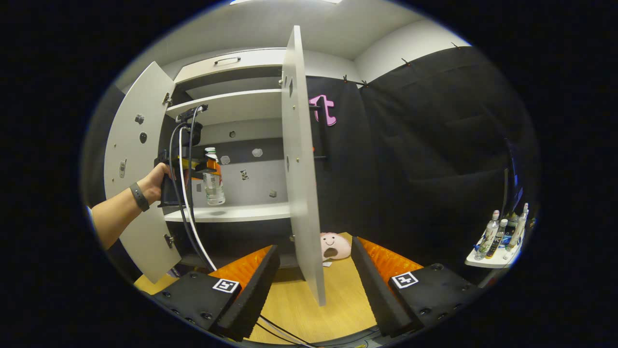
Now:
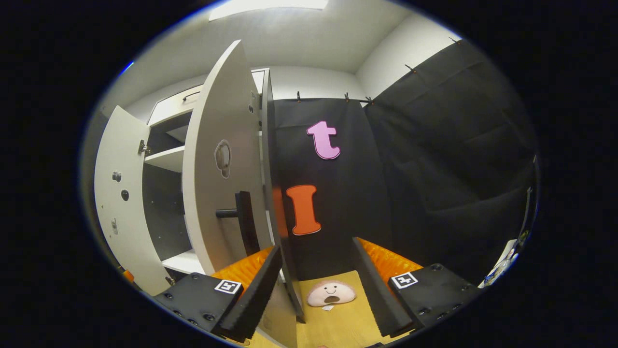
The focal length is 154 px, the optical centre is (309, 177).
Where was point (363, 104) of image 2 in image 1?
[359, 86]
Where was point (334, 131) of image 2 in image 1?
[332, 104]
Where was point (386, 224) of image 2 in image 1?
[372, 189]
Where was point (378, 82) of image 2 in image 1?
[374, 70]
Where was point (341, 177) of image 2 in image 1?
[335, 143]
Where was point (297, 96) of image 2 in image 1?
hidden
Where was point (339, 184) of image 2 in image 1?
[334, 149]
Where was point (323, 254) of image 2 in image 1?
hidden
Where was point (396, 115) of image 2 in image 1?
[387, 97]
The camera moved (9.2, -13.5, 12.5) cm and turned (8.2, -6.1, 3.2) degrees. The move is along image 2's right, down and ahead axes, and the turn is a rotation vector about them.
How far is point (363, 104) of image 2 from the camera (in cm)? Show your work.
Match in image 1: (359, 86)
Lens distortion: too large to triangulate
Depth by eye ≈ 115.4 cm
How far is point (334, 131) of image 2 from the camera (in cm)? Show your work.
Match in image 1: (332, 104)
Lens distortion: too large to triangulate
Depth by eye ≈ 95.1 cm
